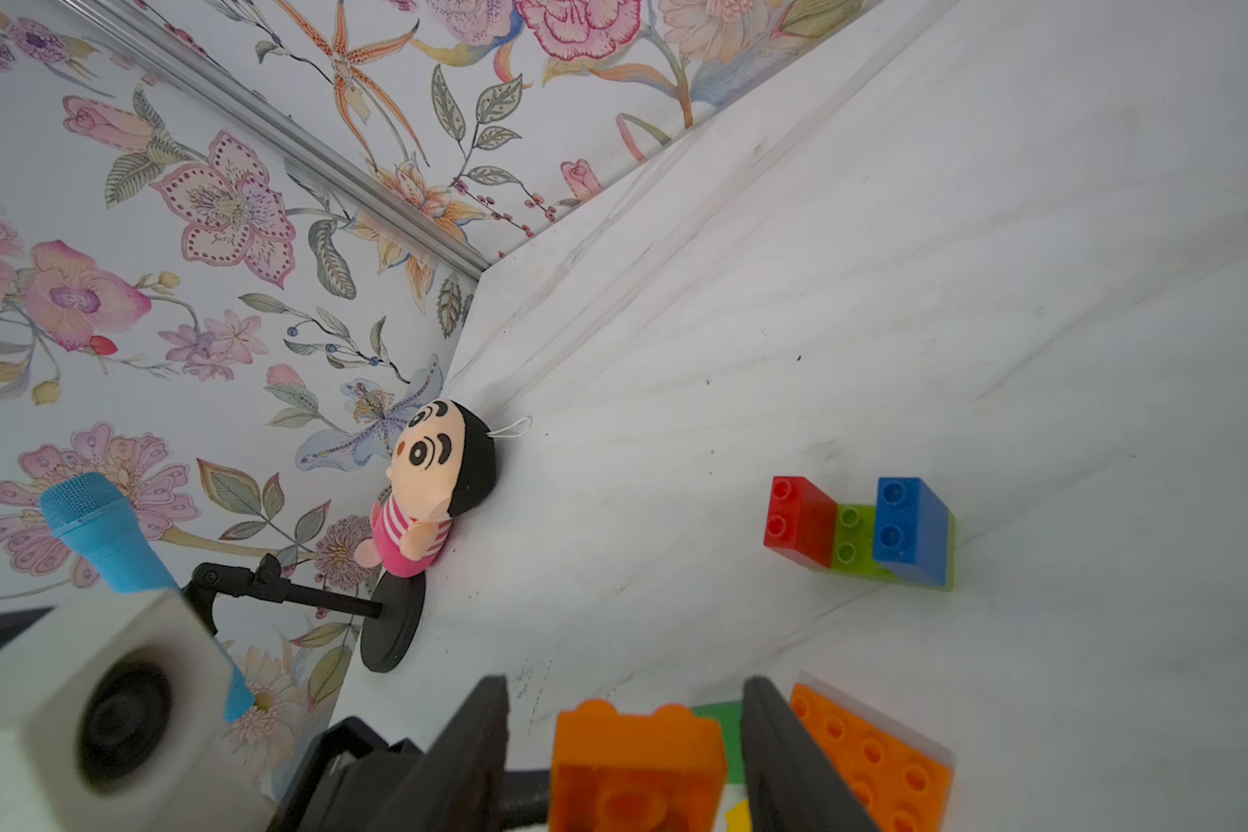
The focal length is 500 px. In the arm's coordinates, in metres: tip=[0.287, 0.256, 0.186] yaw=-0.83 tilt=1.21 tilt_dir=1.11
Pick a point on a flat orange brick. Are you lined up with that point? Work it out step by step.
Flat orange brick: at (874, 764)
Spot straight below the gripper: (911, 758)
Gap right in the picture ≈ -0.015 m
Gap up in the picture ≈ -0.001 m
Picture right, in the arm's axes = (cos(yaw), sin(yaw)) = (cos(-0.83), sin(-0.83)) = (0.675, -0.738)
Picture up, in the arm's axes = (-sin(yaw), cos(yaw)) = (0.738, 0.675)
Move = gap right × picture right + gap up × picture up = -0.015 × (0.675, -0.738) + (-0.001) × (0.738, 0.675) = (-0.011, 0.010) m
Goal = tip + move = (0.287, 0.256) + (-0.011, 0.010) = (0.276, 0.266) m
Length of the move = √((-0.011)² + 0.010²) = 0.015 m
Lined up (within 0.02 m)? 0.015 < 0.02, so yes
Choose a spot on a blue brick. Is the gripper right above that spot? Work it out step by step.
Blue brick: at (911, 534)
Spot straight below the gripper: (911, 758)
Gap right in the picture ≈ 0.031 m
Gap up in the picture ≈ 0.064 m
Picture right, in the arm's axes = (cos(yaw), sin(yaw)) = (cos(-0.83), sin(-0.83)) = (0.675, -0.738)
Picture up, in the arm's axes = (-sin(yaw), cos(yaw)) = (0.738, 0.675)
Move = gap right × picture right + gap up × picture up = 0.031 × (0.675, -0.738) + 0.064 × (0.738, 0.675) = (0.068, 0.020) m
Goal = tip + move = (0.287, 0.256) + (0.068, 0.020) = (0.355, 0.276) m
Length of the move = √(0.068² + 0.020²) = 0.071 m
Lined up (within 0.02 m)? 0.071 ≥ 0.02, so no
